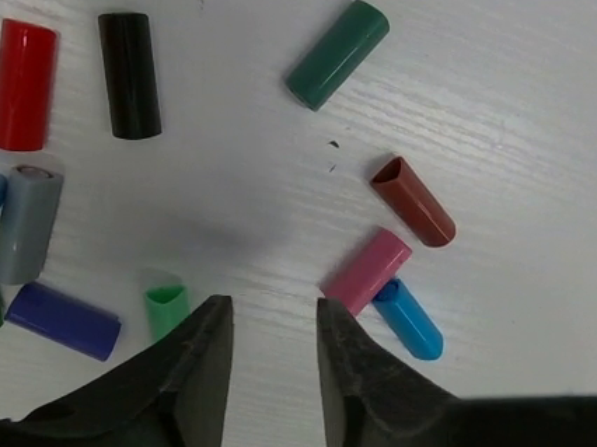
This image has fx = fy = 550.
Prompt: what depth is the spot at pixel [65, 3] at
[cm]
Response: Around 13.6 cm.

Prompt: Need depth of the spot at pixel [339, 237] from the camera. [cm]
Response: Looks like 17.3 cm.

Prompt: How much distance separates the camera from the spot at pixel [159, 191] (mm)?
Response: I'd say 155 mm.

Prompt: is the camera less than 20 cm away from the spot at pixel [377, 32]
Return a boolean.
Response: true

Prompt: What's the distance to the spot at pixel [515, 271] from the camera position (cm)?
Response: Estimated at 19.3 cm.

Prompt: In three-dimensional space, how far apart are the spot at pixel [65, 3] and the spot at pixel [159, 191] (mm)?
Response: 52 mm

